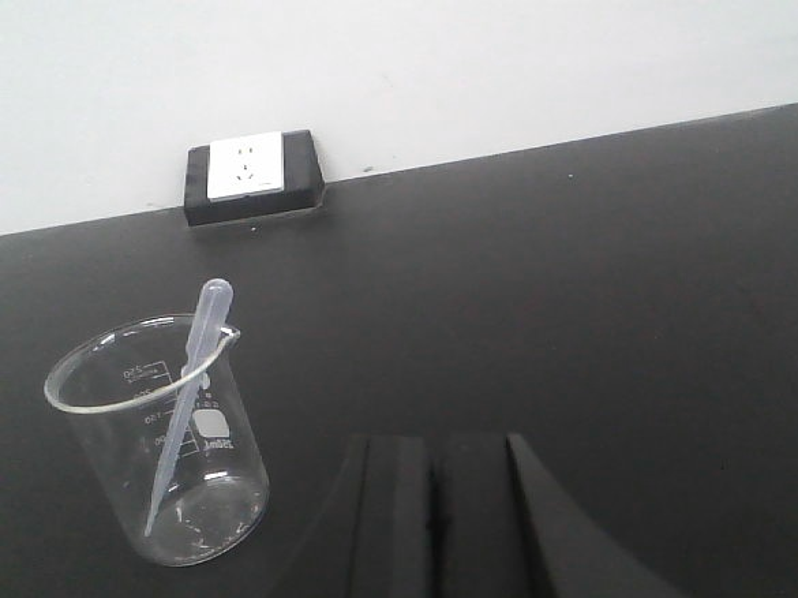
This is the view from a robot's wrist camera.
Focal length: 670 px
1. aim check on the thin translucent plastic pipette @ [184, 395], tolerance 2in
No
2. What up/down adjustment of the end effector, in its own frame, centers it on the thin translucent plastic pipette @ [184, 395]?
Down: 6.6cm
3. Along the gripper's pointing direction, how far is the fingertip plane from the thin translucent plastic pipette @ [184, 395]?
Around 15.2cm
